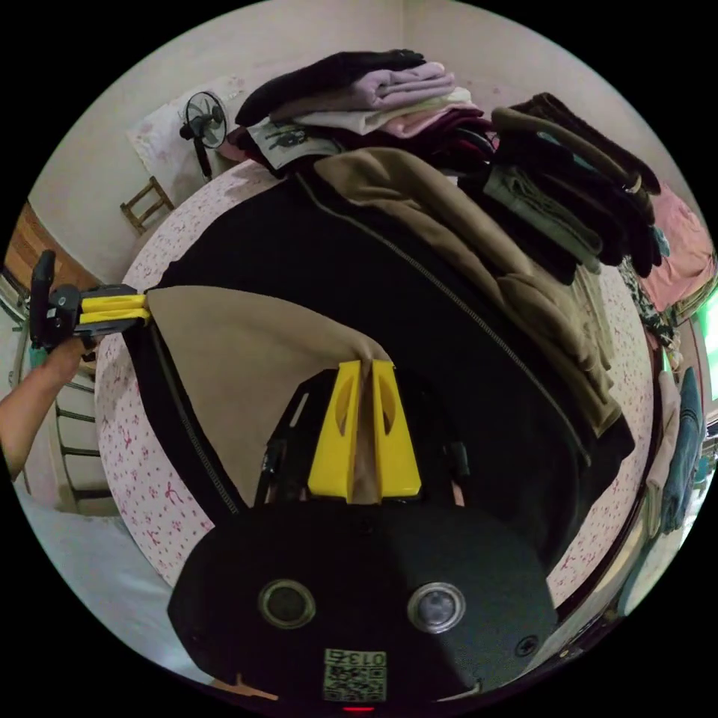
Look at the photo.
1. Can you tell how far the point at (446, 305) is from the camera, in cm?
19.0
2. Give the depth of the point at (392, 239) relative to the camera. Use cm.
21.3
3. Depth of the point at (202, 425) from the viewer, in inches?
5.8
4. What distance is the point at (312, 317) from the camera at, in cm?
16.5
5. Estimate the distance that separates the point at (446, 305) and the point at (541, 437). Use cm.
16.1
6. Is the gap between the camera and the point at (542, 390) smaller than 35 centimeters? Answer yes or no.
yes
